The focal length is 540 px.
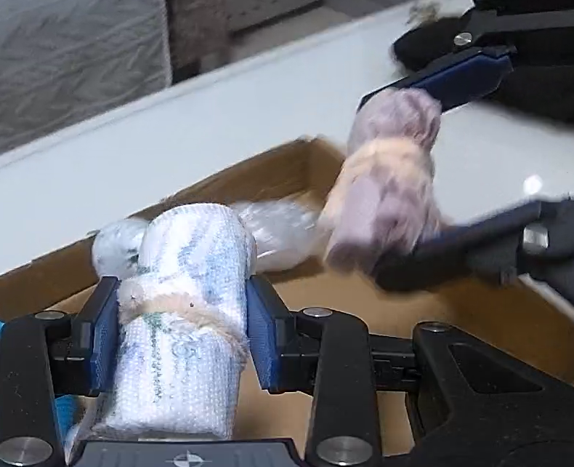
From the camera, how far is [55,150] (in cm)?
42.9

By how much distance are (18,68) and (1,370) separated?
1078 millimetres

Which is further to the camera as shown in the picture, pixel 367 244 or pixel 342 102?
pixel 342 102

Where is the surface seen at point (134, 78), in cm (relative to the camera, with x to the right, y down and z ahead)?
(-34.3, -35.3, 116.8)

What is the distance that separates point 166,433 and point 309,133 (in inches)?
13.88

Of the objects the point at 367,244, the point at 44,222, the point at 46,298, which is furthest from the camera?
the point at 44,222

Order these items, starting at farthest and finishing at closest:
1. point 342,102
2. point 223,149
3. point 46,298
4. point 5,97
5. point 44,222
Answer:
point 5,97, point 342,102, point 223,149, point 44,222, point 46,298

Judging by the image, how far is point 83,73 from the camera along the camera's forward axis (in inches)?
42.27

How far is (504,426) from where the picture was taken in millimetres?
69

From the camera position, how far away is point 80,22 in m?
1.006

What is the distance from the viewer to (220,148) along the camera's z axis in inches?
16.93

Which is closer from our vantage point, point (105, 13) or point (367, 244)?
point (367, 244)

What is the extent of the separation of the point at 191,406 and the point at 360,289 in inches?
8.43

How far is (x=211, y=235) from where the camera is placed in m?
0.156

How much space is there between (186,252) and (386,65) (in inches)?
16.98

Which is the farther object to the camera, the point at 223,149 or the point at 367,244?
the point at 223,149

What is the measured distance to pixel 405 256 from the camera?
15.3cm

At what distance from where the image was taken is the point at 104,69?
3.619 ft

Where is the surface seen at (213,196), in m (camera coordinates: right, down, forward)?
(-0.046, -0.023, 0.334)

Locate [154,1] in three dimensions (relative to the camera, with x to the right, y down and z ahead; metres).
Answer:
(-0.283, -0.510, 1.095)

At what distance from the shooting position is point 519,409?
0.073 metres

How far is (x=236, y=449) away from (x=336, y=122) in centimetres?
41.0

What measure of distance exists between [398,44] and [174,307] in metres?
0.411
